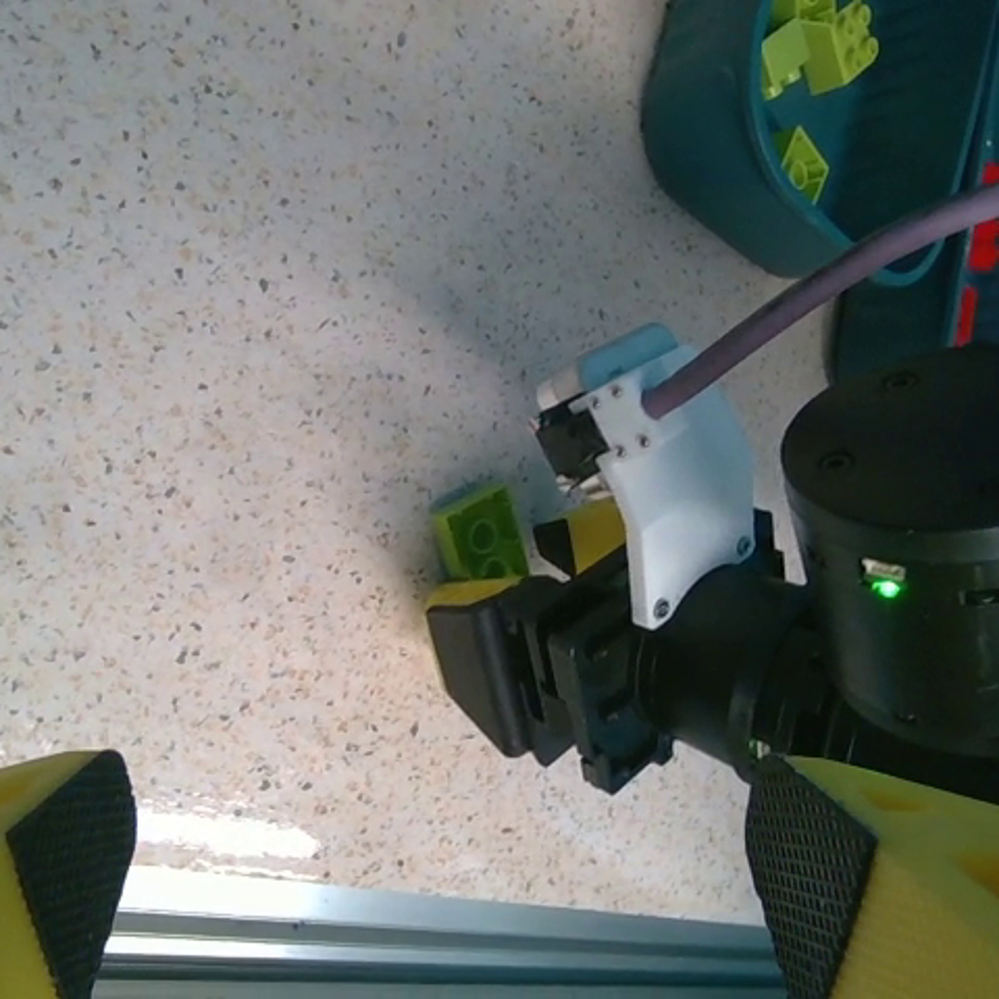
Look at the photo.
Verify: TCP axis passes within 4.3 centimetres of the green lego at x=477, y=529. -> no
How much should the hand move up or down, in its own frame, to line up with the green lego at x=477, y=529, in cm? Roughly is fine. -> 8 centimetres down
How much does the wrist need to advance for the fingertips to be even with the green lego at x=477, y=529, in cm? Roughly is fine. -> 20 centimetres
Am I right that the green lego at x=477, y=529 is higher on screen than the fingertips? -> yes
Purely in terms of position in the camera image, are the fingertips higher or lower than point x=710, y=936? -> higher
